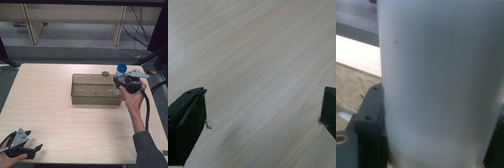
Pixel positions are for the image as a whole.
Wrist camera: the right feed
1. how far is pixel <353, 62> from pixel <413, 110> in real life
Around 37.0 cm, point to point.
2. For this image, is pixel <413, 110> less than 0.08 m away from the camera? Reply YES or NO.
YES
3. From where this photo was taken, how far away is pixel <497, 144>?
7.9 cm.
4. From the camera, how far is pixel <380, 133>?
Approximately 7.5 cm.
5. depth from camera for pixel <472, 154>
Close to 7.2 cm.
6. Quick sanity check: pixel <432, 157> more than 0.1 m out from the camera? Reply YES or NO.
NO
